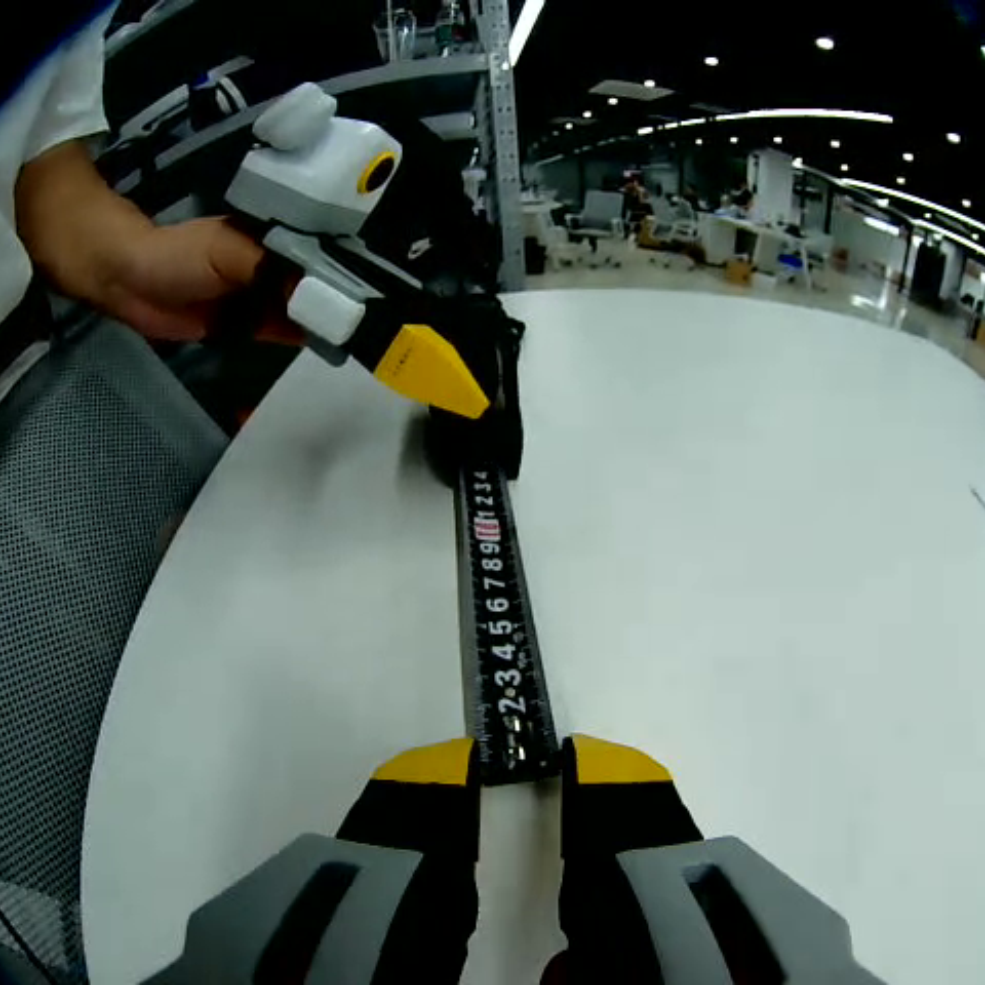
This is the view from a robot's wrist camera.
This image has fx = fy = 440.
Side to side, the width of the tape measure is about 1.0 inches.
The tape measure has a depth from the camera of 4.5 inches.
